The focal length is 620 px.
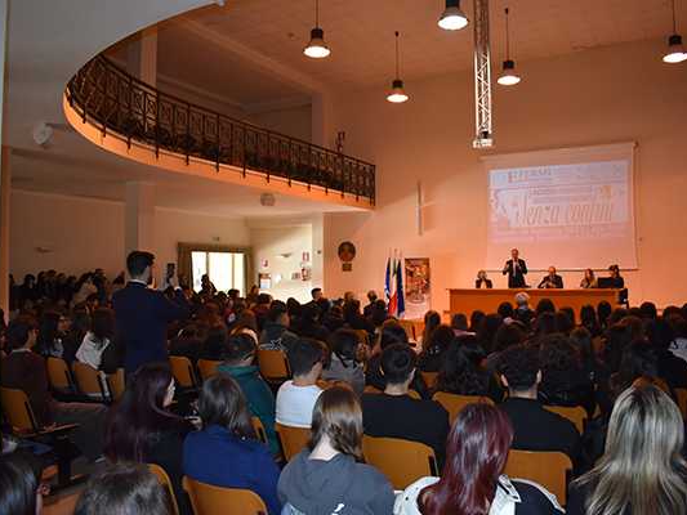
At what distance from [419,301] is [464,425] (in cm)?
1255

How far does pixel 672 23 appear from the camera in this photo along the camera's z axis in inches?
446

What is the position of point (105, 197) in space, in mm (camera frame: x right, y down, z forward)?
(-5143, -1294, 13448)

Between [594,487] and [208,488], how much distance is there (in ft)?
4.60

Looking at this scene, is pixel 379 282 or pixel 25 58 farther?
pixel 379 282

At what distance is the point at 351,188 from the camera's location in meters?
14.8

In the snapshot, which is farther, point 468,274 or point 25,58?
point 468,274

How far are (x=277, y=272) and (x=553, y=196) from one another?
812 cm

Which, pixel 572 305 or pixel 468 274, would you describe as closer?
pixel 572 305

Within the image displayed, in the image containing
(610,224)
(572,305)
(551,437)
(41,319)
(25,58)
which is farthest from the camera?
(610,224)

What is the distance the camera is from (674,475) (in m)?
1.95

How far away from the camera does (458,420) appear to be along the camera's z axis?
2046mm

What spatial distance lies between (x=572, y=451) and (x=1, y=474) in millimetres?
2387

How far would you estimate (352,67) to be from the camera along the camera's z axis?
1416cm

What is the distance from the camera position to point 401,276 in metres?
14.3

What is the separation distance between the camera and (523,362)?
3125mm

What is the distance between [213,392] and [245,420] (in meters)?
0.19

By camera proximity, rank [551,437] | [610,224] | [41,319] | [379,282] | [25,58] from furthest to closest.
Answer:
[379,282] > [610,224] > [41,319] > [25,58] > [551,437]

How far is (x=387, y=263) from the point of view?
1499cm

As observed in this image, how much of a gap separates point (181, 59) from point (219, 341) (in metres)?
9.57

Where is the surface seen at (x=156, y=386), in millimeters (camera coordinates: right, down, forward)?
(-891, 618, 2968)

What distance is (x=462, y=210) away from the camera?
1423 centimetres

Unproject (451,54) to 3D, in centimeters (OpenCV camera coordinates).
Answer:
(233, -437, 1323)
